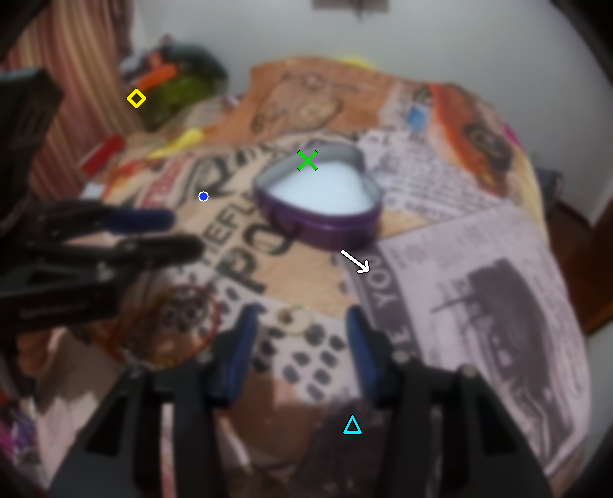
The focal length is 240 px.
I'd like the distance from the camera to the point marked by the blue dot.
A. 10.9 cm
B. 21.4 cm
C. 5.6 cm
B. 21.4 cm
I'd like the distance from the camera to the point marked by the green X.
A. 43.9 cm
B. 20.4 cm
B. 20.4 cm
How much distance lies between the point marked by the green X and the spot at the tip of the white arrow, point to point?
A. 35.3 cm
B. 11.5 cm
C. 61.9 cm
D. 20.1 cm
B. 11.5 cm
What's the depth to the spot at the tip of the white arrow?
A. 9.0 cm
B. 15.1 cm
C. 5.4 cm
B. 15.1 cm
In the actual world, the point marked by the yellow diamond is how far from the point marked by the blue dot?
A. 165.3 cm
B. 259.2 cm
A. 165.3 cm
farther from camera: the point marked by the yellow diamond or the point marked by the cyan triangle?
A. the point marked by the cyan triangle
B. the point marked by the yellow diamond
B. the point marked by the yellow diamond
